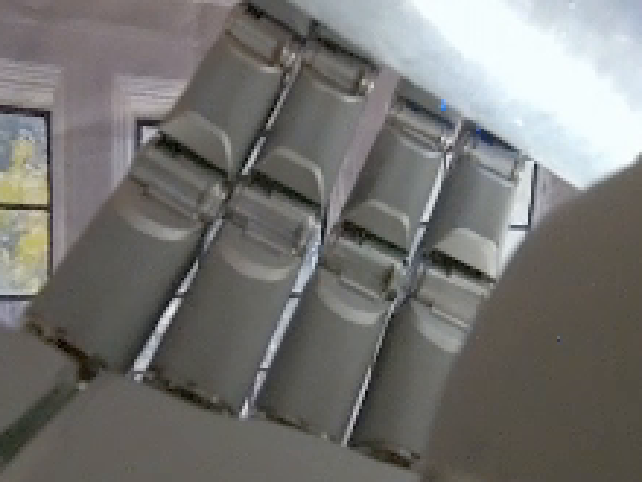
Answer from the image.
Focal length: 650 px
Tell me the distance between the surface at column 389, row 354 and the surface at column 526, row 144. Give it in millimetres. Just about 48 mm.
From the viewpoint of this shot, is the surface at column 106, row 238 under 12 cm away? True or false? True
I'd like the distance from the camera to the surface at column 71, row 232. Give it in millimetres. It's roughly 516 mm from the lens.
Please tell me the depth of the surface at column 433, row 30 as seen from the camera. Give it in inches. It's about 4.4 in away.
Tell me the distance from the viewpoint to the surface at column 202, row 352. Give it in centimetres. Around 9.5 cm.
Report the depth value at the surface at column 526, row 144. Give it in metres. It's about 0.126 m away.
